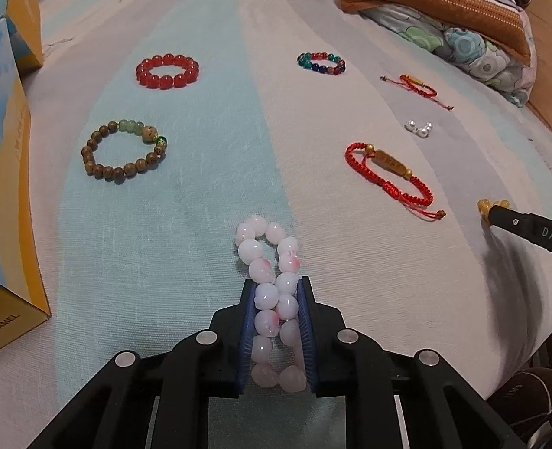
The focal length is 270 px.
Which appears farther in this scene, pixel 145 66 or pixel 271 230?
pixel 145 66

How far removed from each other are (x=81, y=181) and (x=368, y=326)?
7.79 inches

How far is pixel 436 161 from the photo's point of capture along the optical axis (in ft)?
0.732

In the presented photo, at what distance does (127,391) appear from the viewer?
5.2 centimetres

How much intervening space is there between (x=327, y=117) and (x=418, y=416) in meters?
0.224

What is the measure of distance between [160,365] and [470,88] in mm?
765

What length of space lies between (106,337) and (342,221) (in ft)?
0.488

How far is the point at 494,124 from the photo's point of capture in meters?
0.362

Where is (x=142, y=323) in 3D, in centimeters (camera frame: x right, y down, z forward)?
(-6.4, 4.8, 11.1)

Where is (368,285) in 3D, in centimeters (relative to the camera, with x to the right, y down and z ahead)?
(5.3, 3.5, 14.3)

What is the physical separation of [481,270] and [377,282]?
0.360ft

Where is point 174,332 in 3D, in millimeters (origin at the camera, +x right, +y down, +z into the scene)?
(-48, 51, 112)

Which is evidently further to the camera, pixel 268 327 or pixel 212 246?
pixel 212 246

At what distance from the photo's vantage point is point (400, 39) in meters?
0.580

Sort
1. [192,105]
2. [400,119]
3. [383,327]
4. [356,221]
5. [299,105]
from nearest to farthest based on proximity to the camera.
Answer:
1. [383,327]
2. [356,221]
3. [192,105]
4. [299,105]
5. [400,119]

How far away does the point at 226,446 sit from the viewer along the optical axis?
8.9 cm

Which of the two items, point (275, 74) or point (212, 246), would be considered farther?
point (275, 74)

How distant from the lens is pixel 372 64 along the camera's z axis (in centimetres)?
34.0

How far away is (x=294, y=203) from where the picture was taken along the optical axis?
16.2 cm

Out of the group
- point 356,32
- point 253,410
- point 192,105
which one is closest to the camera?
point 253,410

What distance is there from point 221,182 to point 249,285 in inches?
2.84

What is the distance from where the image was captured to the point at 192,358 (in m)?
0.067

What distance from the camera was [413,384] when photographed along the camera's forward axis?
0.060m
